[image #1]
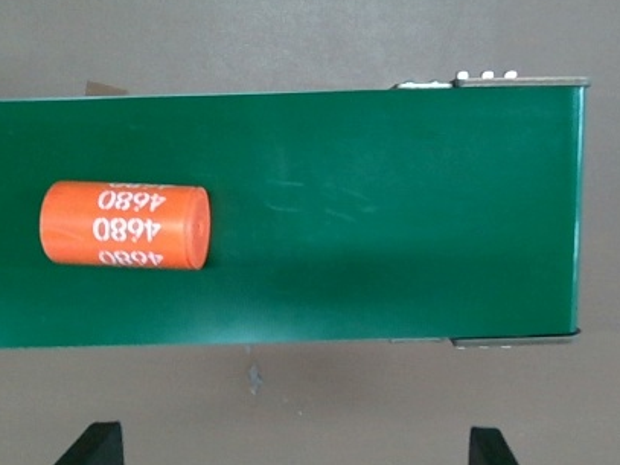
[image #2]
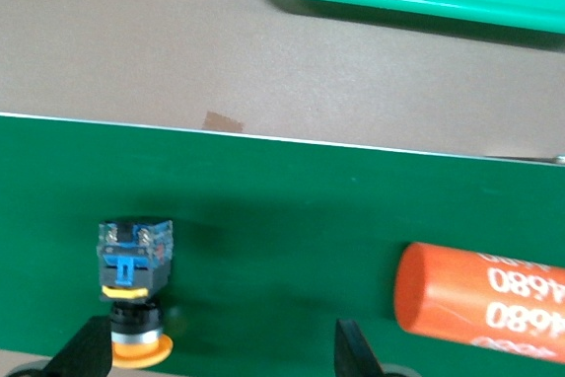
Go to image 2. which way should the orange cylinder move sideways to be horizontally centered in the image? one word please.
Left.
